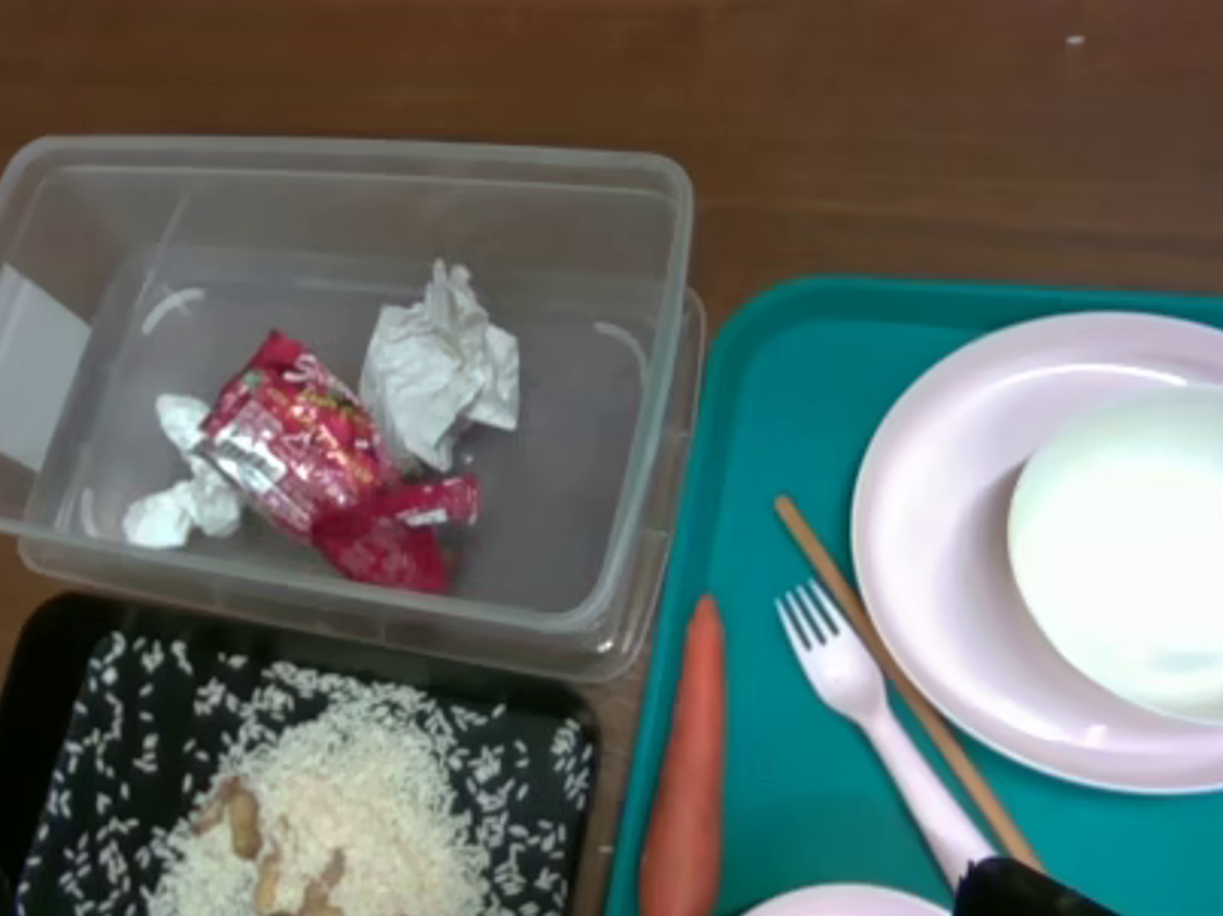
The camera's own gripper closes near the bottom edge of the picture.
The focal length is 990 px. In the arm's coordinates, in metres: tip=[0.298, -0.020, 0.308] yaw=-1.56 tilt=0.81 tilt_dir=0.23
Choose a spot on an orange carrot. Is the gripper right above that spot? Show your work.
Orange carrot: at (681, 838)
Going straight down, the gripper lands at: (653, 890)
Gap right in the image ≈ 0.011 m
Gap up in the image ≈ 0.018 m
Image right, in the arm's axes = (cos(yaw), sin(yaw)) = (cos(-1.56), sin(-1.56)) = (0.011, -1.000)
Image up, in the arm's axes = (-sin(yaw), cos(yaw)) = (1.000, 0.011)
Move = gap right * image right + gap up * image up = 0.011 * (0.011, -1.000) + 0.018 * (1.000, 0.011) = (0.018, -0.011) m
New position = tip + move = (0.298, -0.020) + (0.018, -0.011) = (0.316, -0.031) m
Length of the move = sqrt(0.018^2 + (-0.011)^2) = 0.021 m
Lined up (within 0.02 m)? 0.021 >= 0.02, so no
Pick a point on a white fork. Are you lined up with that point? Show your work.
White fork: at (842, 671)
Going straight down, the gripper lands at: (653, 890)
Gap right in the image ≈ 0.075 m
Gap up in the image ≈ 0.081 m
Image right, in the arm's axes = (cos(yaw), sin(yaw)) = (cos(-1.56), sin(-1.56)) = (0.011, -1.000)
Image up, in the arm's axes = (-sin(yaw), cos(yaw)) = (1.000, 0.011)
Move = gap right * image right + gap up * image up = 0.075 * (0.011, -1.000) + 0.081 * (1.000, 0.011) = (0.082, -0.074) m
New position = tip + move = (0.298, -0.020) + (0.082, -0.074) = (0.380, -0.094) m
Length of the move = sqrt(0.082^2 + (-0.074)^2) = 0.110 m
Lined up (within 0.02 m)? 0.110 >= 0.02, so no
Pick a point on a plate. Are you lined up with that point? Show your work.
Plate: at (1051, 365)
Going straight down, the gripper lands at: (653, 890)
Gap right in the image ≈ 0.167 m
Gap up in the image ≈ 0.202 m
Image right, in the arm's axes = (cos(yaw), sin(yaw)) = (cos(-1.56), sin(-1.56)) = (0.011, -1.000)
Image up, in the arm's axes = (-sin(yaw), cos(yaw)) = (1.000, 0.011)
Move = gap right * image right + gap up * image up = 0.167 * (0.011, -1.000) + 0.202 * (1.000, 0.011) = (0.204, -0.165) m
New position = tip + move = (0.298, -0.020) + (0.204, -0.165) = (0.502, -0.185) m
Length of the move = sqrt(0.204^2 + (-0.165)^2) = 0.262 m
Lined up (within 0.02 m)? 0.262 >= 0.02, so no
